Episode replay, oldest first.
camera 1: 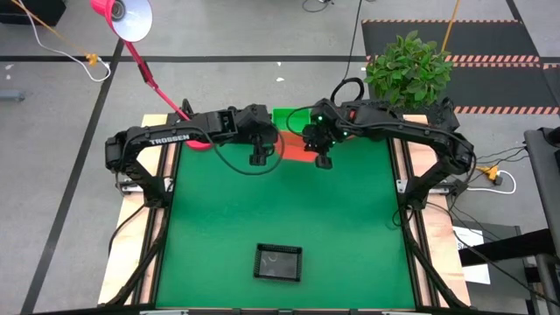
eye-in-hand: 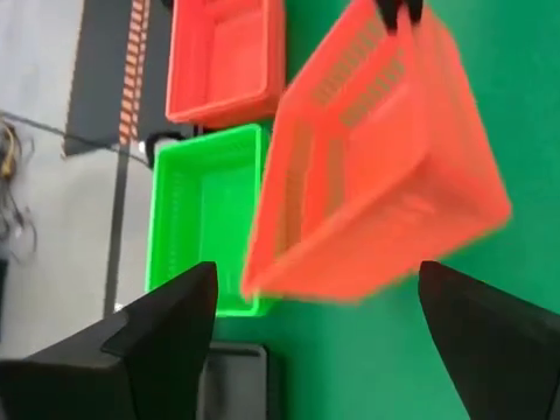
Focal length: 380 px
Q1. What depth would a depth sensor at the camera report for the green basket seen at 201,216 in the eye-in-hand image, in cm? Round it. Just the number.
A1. 38

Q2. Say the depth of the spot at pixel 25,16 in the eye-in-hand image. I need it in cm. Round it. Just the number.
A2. 241

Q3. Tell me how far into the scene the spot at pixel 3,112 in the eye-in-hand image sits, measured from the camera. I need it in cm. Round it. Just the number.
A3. 229

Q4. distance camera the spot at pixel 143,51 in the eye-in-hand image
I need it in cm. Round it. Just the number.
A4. 180

